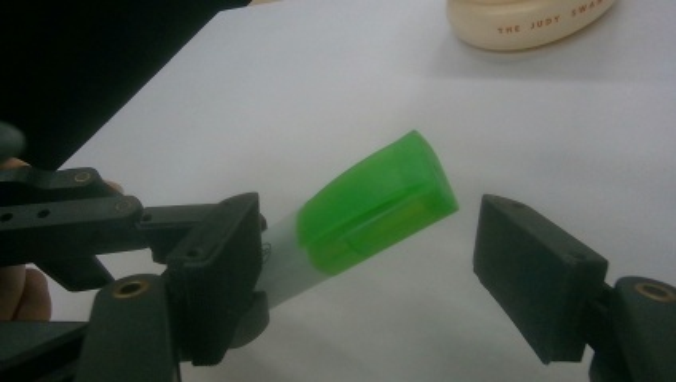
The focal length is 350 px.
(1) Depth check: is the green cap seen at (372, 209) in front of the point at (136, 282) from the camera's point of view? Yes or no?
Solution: no
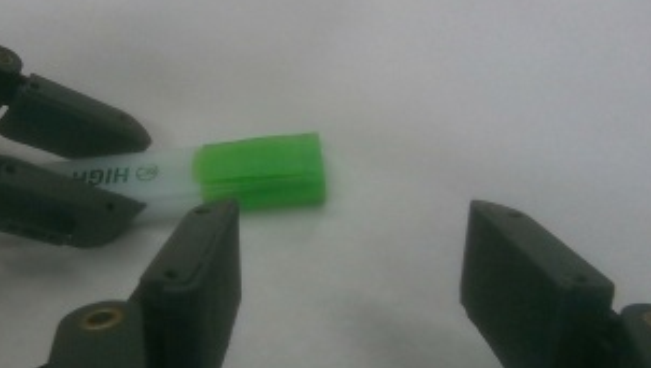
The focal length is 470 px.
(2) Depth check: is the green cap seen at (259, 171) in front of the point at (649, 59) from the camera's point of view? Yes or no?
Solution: yes
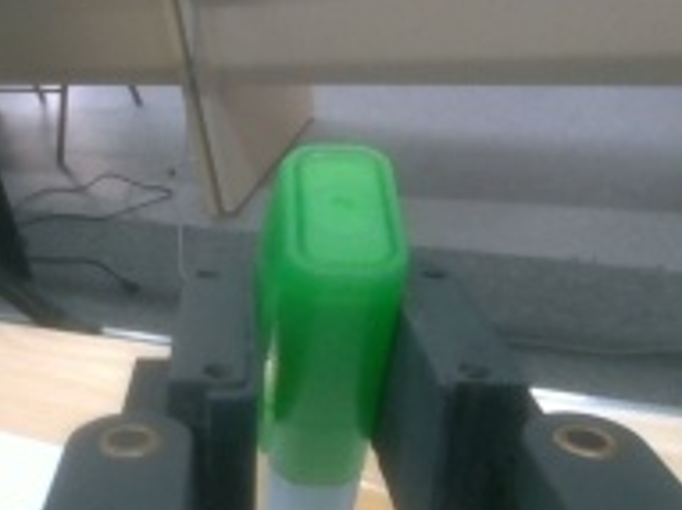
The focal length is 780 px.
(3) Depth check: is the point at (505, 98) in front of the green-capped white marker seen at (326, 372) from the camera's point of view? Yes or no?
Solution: no
